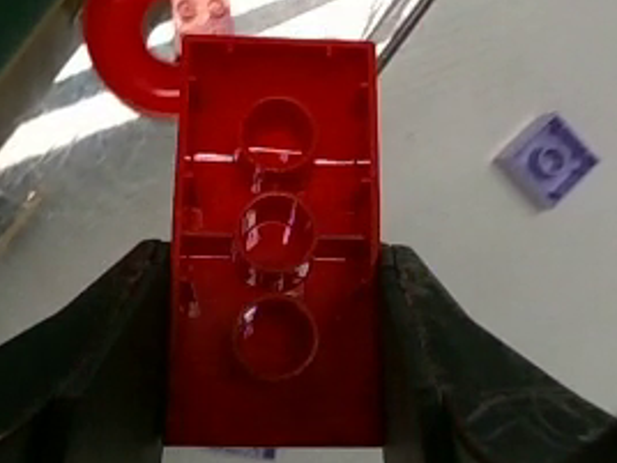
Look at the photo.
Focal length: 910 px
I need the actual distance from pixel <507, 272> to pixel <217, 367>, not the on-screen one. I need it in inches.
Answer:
12.4
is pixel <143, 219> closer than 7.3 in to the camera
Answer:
No.
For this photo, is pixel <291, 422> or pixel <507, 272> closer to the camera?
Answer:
pixel <291, 422>
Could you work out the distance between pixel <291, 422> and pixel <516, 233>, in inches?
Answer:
12.3
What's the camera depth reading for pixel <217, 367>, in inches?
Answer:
5.4
